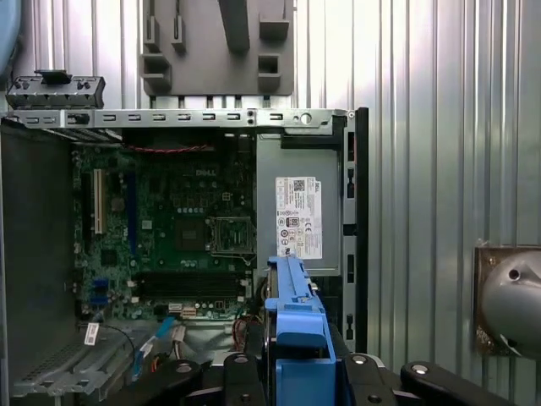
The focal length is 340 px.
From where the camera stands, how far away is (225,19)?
1.249ft

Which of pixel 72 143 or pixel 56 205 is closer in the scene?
pixel 56 205

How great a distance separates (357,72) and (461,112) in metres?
0.161

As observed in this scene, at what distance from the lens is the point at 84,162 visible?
44.8 cm

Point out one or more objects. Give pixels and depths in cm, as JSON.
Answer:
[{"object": "power supply", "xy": [300, 216], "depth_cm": 31.5}]

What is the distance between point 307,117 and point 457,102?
30.2 cm

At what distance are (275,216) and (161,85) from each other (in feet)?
0.855

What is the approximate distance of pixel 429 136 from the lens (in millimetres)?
476

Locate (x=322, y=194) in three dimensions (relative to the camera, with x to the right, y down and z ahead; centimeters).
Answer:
(4.9, -1.2, 31.5)

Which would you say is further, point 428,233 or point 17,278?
point 428,233

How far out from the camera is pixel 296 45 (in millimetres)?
470

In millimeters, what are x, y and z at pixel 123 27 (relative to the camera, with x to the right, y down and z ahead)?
(-206, -253, 465)

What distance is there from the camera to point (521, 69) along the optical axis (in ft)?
1.565

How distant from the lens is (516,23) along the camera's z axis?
476 mm

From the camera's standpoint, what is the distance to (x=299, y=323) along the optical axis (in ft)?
0.418

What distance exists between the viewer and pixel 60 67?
1.526 feet

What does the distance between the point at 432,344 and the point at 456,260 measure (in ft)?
0.418

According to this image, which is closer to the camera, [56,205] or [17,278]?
[17,278]
